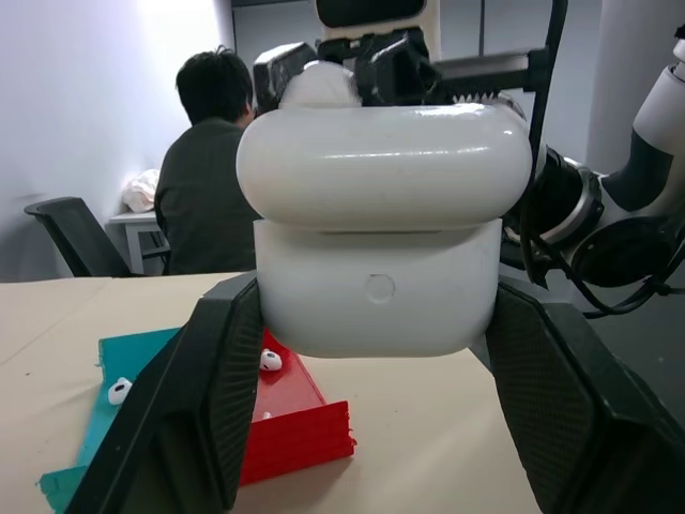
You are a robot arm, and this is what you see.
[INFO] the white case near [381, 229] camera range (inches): 3.1
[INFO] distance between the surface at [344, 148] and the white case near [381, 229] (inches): 0.7
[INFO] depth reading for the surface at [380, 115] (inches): 3.0
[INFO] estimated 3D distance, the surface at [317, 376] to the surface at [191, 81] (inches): 35.9
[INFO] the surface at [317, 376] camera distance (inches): 13.4
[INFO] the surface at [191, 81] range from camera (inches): 39.5
